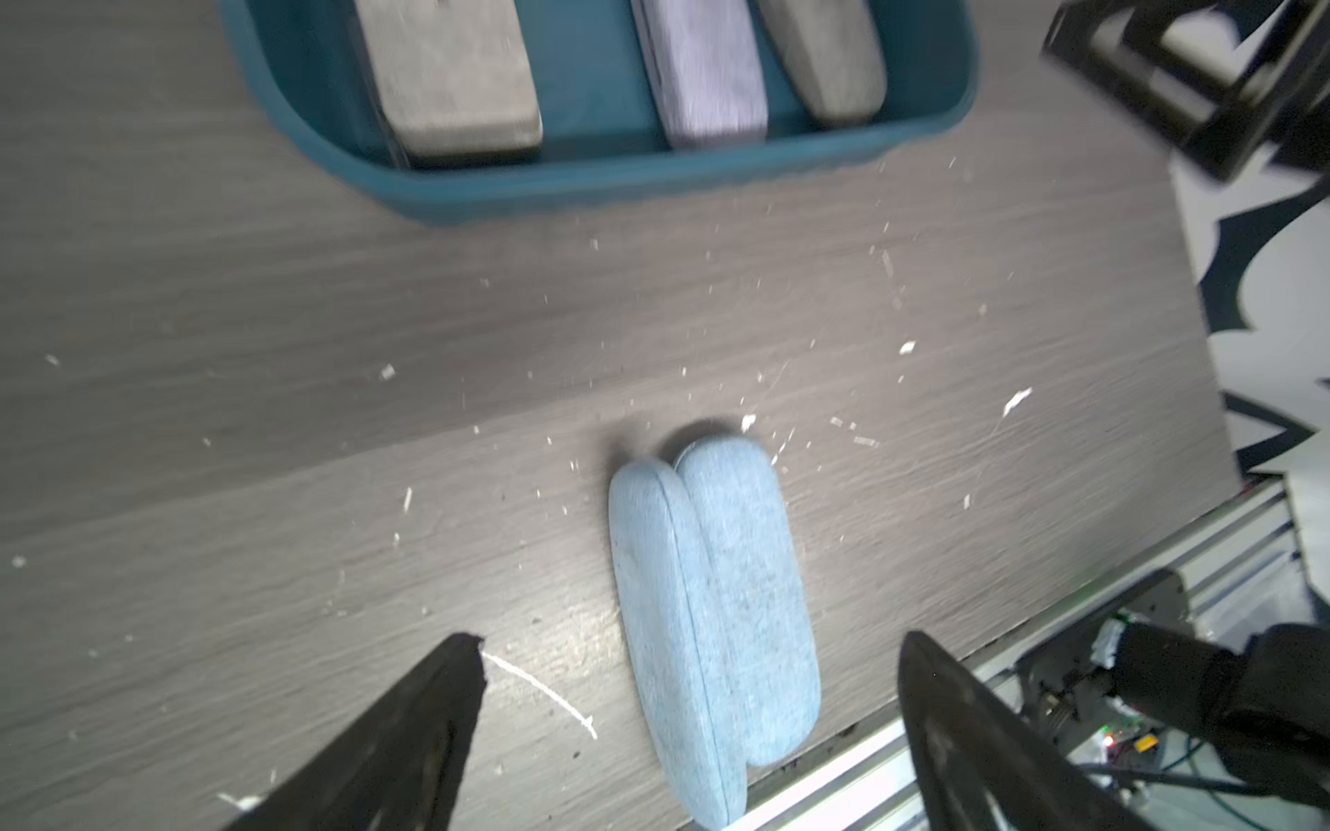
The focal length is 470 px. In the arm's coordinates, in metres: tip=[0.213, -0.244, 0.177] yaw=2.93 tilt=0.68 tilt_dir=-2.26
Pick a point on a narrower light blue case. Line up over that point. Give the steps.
Narrower light blue case: pixel (666, 647)
Going straight down, the gripper lands at: (566, 543)
Error right in the picture ≈ 0.038 m
Error up in the picture ≈ -0.038 m
Picture right, in the arm's axes = (cos(yaw), sin(yaw)) = (cos(2.93), sin(2.93)) = (-0.978, 0.210)
Picture up, in the arm's axes = (-sin(yaw), cos(yaw)) = (-0.210, -0.978)
Move = error right · picture right + error up · picture up = 0.038 · (-0.978, 0.210) + (-0.038) · (-0.210, -0.978) = (-0.029, 0.045) m
Target = tip + move = (0.213, -0.244) + (-0.029, 0.045) = (0.184, -0.199) m
Length of the move = √((-0.029)² + 0.045²) = 0.054 m
Already lined up (within 0.02 m)? 0.054 ≥ 0.02, so no
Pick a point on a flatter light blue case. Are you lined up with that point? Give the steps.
Flatter light blue case: pixel (751, 598)
Going straight down, the gripper lands at: (566, 543)
Error right in the picture ≈ 0.089 m
Error up in the picture ≈ -0.026 m
Picture right, in the arm's axes = (cos(yaw), sin(yaw)) = (cos(2.93), sin(2.93)) = (-0.978, 0.210)
Picture up, in the arm's axes = (-sin(yaw), cos(yaw)) = (-0.210, -0.978)
Move = error right · picture right + error up · picture up = 0.089 · (-0.978, 0.210) + (-0.026) · (-0.210, -0.978) = (-0.082, 0.044) m
Target = tip + move = (0.213, -0.244) + (-0.082, 0.044) = (0.131, -0.200) m
Length of the move = √((-0.082)² + 0.044²) = 0.093 m
Lined up (within 0.02 m)? 0.093 ≥ 0.02, so no
